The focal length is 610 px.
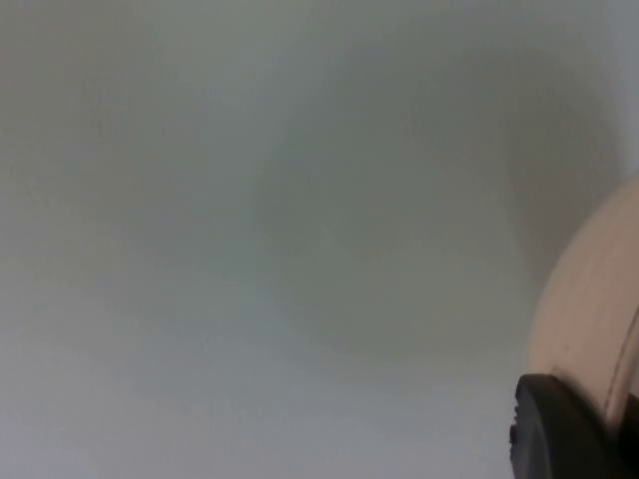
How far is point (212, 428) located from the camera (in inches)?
9.20

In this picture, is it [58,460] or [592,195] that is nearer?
[58,460]

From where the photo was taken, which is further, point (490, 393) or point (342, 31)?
point (490, 393)

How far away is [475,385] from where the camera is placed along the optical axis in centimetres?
24.9

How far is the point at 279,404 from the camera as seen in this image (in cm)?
23.7

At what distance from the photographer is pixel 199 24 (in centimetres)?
22.0

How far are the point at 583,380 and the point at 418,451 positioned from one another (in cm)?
14.8

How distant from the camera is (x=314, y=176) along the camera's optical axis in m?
0.231

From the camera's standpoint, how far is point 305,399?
0.239 meters

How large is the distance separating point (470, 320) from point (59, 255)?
15.7cm

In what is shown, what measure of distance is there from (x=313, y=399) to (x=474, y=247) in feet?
0.287

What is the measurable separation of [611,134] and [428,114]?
77mm

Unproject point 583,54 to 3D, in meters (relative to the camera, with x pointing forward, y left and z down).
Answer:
(0.244, -0.103, -0.077)

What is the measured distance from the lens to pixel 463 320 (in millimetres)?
246

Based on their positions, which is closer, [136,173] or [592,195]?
[136,173]

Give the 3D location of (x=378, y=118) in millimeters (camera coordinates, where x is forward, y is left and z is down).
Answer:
(233, -21, -50)

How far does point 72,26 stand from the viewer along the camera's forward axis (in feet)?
0.699

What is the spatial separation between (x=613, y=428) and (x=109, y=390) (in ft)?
0.592

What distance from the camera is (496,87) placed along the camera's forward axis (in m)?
0.239

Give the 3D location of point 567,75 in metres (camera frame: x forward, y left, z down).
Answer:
(0.243, -0.096, -0.069)

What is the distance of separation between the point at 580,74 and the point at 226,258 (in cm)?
15.7
